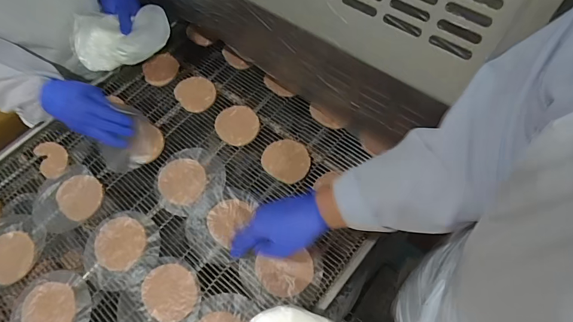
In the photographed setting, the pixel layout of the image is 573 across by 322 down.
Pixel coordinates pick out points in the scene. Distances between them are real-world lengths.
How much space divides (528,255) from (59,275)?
62.0 cm

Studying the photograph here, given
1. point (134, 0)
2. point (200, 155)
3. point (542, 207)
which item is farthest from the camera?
point (134, 0)

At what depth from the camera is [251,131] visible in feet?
2.13

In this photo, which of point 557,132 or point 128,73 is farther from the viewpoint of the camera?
point 128,73

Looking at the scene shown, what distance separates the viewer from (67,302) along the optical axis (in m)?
0.54

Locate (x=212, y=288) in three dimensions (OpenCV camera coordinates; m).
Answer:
(-0.110, 0.188, 0.525)

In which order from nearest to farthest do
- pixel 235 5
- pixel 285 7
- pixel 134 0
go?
pixel 285 7
pixel 235 5
pixel 134 0

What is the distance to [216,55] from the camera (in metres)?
0.74

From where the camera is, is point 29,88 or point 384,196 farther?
point 29,88

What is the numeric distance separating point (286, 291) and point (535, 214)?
38.1 cm

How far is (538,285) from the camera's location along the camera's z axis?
18.5cm

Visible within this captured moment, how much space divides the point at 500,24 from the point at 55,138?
74.6 centimetres

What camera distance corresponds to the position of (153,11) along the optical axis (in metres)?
0.69

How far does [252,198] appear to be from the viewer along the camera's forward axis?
0.59 m

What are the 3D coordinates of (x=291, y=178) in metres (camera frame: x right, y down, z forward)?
(0.009, 0.030, 0.598)

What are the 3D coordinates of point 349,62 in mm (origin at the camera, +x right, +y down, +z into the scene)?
(84, -132, 475)

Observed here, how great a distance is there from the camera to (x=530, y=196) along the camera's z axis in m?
0.20

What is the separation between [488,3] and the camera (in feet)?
1.17

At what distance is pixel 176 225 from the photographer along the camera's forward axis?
1.911 feet

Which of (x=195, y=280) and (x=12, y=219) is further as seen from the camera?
(x=12, y=219)

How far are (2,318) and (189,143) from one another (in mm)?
382

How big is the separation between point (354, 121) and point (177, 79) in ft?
1.27

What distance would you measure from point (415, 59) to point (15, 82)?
2.103 feet
